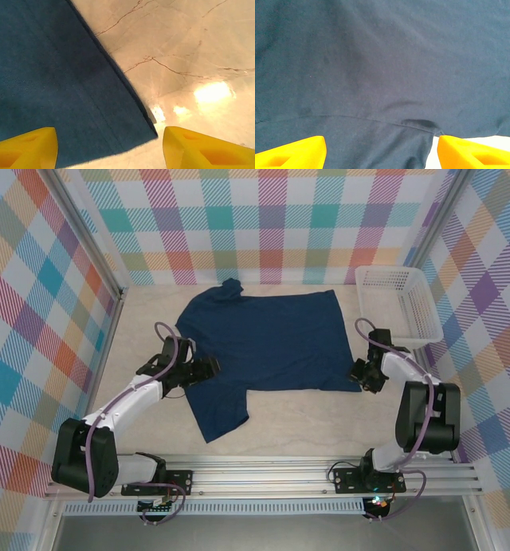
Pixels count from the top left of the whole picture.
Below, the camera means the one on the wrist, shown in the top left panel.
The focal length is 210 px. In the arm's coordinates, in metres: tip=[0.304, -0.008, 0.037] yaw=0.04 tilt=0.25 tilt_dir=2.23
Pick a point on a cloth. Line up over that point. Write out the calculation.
Cloth: pixel (143, 125)
Going straight down, the gripper lands at: (115, 110)
Gap right in the image ≈ 0.015 m
Gap up in the image ≈ -0.009 m
Image right, in the arm's axes = (cos(yaw), sin(yaw)) = (cos(0.04), sin(0.04)) = (0.999, 0.040)
Image up, in the arm's axes = (-sin(yaw), cos(yaw)) = (-0.040, 0.999)
Move = gap right * image right + gap up * image up = 0.015 * (0.999, 0.040) + (-0.009) * (-0.040, 0.999) = (0.015, -0.008) m
New position = tip + move = (0.304, -0.008) + (0.015, -0.008) = (0.319, -0.016) m
Length of the move = sqrt(0.015^2 + (-0.008)^2) = 0.017 m
Already lined up (within 0.02 m)? 0.017 < 0.02, so yes
